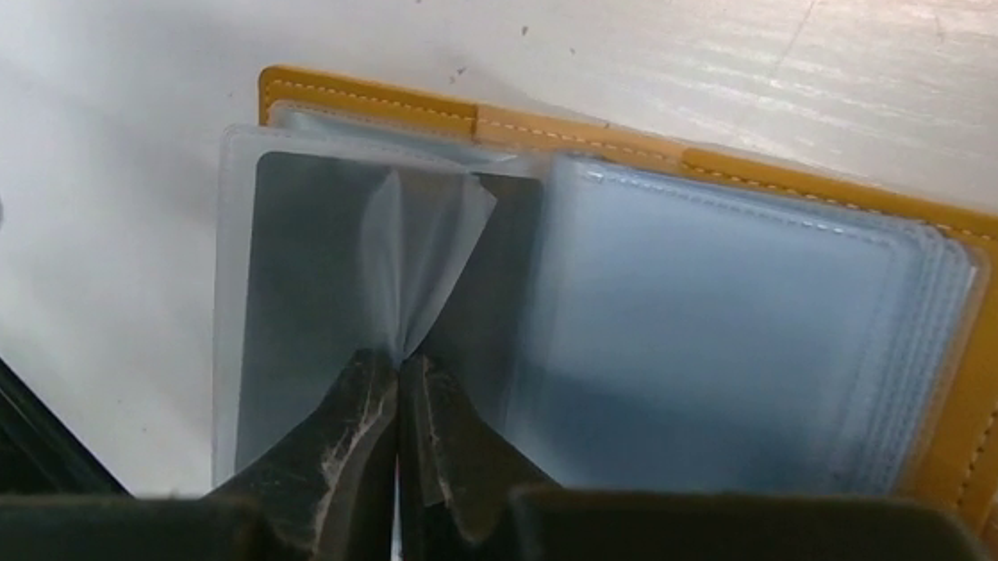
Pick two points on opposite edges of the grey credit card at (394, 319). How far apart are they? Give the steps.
Real size ≈ 5.2 cm
Edge pixels: (246, 308), (515, 329)
Size in the image = √((515 - 246)² + (329 - 308)²) = 270 px
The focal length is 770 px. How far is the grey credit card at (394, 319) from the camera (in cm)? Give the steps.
Distance from the camera = focal length × real size / size in the image = 770 × 5.2 / 270 = 14.8 cm
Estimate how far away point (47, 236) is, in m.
0.31
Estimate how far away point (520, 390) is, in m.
0.16
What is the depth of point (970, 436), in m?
0.12
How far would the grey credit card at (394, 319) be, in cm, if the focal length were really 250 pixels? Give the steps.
Distance from the camera = focal length × real size / size in the image = 250 × 5.2 / 270 = 4.8 cm
